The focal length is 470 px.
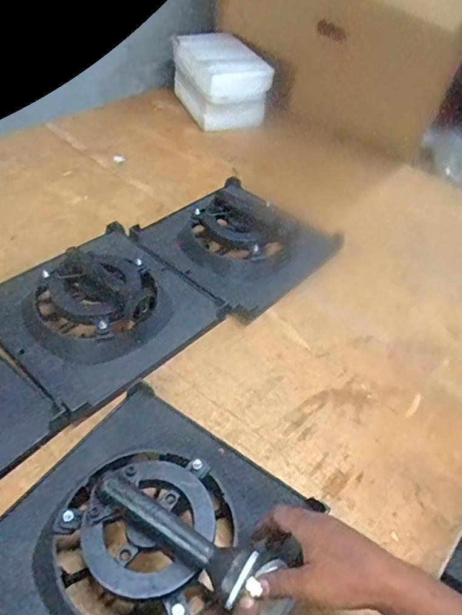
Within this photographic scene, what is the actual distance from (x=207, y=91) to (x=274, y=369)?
2.507 ft

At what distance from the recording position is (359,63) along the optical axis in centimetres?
121.9

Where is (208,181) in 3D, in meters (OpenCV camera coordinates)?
(-0.051, -0.289, 1.080)

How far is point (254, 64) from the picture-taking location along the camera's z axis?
1.151 metres

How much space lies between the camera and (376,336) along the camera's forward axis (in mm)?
781

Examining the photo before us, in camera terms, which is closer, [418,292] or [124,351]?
[124,351]

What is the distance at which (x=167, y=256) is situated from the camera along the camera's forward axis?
847mm

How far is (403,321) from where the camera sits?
80.8cm

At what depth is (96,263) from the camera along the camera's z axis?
70.0 cm

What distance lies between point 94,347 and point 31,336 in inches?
3.92

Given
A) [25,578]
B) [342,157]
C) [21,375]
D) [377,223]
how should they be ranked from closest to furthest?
[25,578] < [21,375] < [377,223] < [342,157]

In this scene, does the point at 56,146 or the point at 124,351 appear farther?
the point at 56,146

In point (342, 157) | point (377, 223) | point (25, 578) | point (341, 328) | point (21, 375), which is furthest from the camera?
point (342, 157)

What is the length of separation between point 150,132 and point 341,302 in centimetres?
68.7

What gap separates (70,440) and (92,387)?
0.074m

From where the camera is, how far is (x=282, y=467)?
611 millimetres

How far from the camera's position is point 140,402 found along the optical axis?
63.4cm

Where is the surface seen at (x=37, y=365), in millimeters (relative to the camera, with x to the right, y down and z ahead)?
(-275, 83, 671)

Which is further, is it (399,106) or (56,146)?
(399,106)

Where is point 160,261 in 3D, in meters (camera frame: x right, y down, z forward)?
(-0.125, -0.081, 0.835)

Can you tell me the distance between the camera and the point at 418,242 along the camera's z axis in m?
0.958

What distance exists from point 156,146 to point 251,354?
65.2cm

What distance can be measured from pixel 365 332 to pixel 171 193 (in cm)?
51.9
